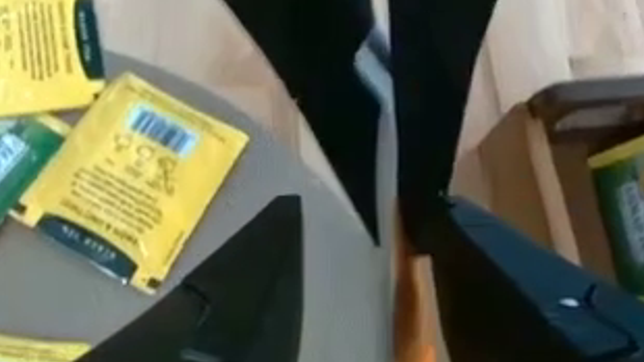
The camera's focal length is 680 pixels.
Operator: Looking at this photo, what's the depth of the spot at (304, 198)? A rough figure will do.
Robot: 29 centimetres
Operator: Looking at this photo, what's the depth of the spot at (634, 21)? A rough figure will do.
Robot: 33 centimetres
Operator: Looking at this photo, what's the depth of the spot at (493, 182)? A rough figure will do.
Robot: 29 centimetres
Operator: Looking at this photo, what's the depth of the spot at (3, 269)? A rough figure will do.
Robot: 27 centimetres
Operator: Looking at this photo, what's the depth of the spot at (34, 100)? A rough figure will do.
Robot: 28 centimetres
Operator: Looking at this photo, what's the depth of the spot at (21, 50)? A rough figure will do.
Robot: 29 centimetres
